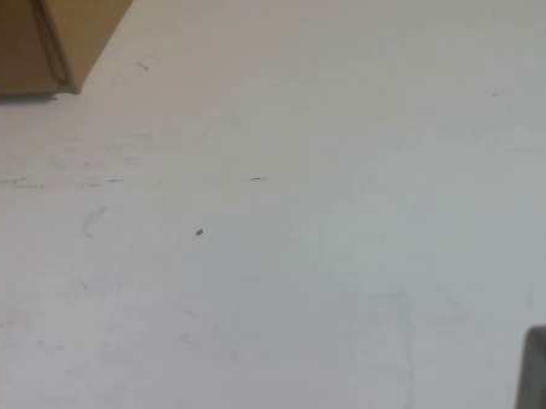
[INFO] farther object (pixel (x=418, y=160) | pixel (x=374, y=324)): Pixel (x=418, y=160).
[INFO] nearer to lens (pixel (x=183, y=14) / pixel (x=152, y=305)): Pixel (x=152, y=305).
[INFO] camera-to-pixel (x=505, y=277) distance: 312 millimeters.
[INFO] distance from camera to pixel (x=214, y=261): 342 millimeters.
[INFO] pixel (x=271, y=281) depth estimate: 327 millimeters.
